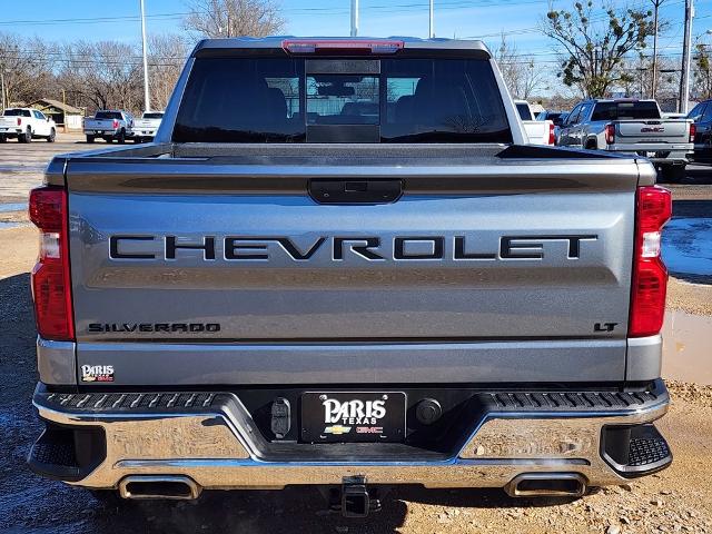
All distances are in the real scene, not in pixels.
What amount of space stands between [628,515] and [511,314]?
150 cm

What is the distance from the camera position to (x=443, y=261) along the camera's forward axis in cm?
261

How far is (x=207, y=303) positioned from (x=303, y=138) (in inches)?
74.9

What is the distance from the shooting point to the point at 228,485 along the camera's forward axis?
267cm

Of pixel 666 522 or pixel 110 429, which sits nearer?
pixel 110 429

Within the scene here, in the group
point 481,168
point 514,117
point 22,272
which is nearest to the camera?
point 481,168

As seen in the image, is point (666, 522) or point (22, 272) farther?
point (22, 272)

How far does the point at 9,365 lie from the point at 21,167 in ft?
67.9

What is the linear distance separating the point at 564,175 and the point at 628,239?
0.32m

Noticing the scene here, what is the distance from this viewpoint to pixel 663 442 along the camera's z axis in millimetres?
2900

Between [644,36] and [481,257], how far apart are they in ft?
160

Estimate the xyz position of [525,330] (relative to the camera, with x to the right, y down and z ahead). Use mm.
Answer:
(583, 220, 2682)

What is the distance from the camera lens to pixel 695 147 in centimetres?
1978

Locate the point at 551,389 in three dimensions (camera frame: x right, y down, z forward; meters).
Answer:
(0.69, 0.43, 2.75)

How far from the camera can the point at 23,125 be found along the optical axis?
41219 mm

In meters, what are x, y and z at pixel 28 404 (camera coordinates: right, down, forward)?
(-2.07, 0.87, 4.93)

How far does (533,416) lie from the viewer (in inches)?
103

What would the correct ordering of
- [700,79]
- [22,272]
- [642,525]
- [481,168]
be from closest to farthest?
[481,168], [642,525], [22,272], [700,79]

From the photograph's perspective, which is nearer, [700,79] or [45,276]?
[45,276]

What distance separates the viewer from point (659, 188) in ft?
8.89

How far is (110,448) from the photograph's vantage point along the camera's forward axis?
2617mm

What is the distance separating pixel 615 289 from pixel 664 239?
30.0ft

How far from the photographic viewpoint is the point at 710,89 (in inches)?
2147
